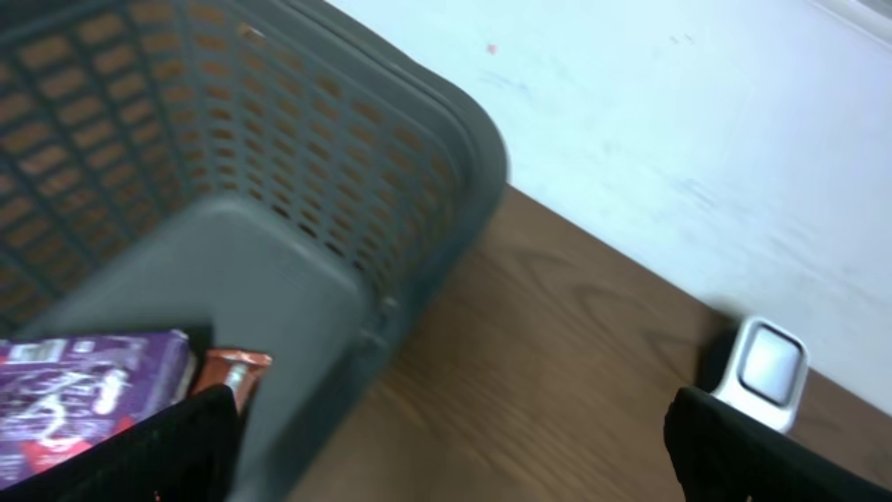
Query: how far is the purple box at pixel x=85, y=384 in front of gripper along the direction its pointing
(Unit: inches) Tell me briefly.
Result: Looks like 6.5 in.
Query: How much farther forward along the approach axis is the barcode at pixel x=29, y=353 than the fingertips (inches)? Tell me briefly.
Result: Roughly 7.3 in ahead of the tips.
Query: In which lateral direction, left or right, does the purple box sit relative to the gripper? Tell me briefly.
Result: Pretty sure it's left.
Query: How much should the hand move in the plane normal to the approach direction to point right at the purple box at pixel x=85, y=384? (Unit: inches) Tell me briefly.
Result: The gripper should go 9.9 in left and 5.7 in down.
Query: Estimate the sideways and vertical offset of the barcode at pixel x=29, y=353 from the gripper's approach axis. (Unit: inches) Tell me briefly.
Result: It's 11.9 in left and 5.3 in down.
